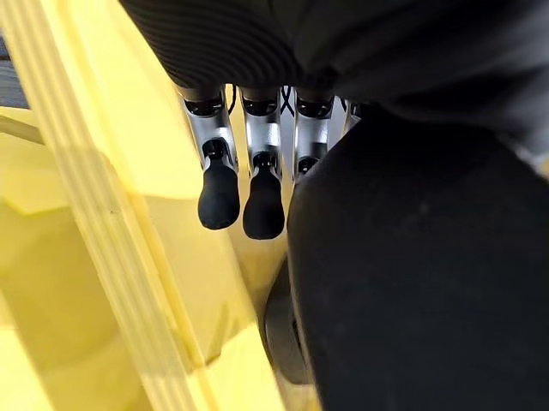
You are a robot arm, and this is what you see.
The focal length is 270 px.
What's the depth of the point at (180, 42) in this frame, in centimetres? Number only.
6.8
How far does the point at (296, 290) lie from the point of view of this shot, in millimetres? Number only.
59
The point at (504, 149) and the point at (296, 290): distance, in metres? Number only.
0.048
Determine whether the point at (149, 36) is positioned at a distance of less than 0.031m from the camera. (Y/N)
N.
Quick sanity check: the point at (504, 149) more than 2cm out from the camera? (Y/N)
Y.
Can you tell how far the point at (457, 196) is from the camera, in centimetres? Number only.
4.9
